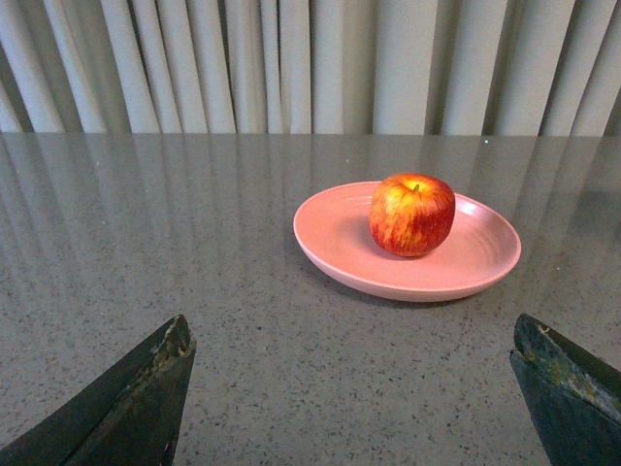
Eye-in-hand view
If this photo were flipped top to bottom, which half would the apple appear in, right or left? right
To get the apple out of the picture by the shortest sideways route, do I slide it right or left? right
